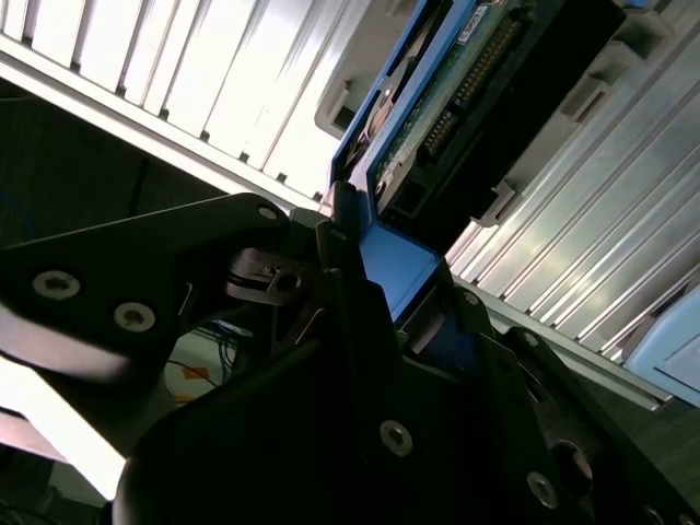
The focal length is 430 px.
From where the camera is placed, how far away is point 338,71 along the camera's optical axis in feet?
1.204

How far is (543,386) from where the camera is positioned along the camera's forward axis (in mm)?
112

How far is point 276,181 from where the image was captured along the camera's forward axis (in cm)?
42.4

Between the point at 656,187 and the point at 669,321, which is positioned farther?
the point at 669,321

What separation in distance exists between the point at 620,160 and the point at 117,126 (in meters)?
0.474

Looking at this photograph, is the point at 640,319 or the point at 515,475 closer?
the point at 515,475

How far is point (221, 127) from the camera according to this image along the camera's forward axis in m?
0.398

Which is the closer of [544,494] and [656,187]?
[544,494]

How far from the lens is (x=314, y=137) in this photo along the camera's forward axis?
40.2cm

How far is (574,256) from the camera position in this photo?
463mm

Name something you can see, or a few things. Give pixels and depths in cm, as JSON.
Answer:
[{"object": "disk", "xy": [469, 77], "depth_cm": 12.0}]

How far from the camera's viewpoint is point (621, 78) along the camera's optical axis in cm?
37.4

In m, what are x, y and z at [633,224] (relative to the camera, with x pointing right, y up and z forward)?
(0.295, 0.037, 0.444)

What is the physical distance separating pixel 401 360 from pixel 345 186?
9.4 cm

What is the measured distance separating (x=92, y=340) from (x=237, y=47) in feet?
1.183

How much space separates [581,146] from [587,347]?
0.257 meters

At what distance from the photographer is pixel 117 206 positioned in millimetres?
1327

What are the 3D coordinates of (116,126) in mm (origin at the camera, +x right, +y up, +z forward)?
(-214, 123, 395)
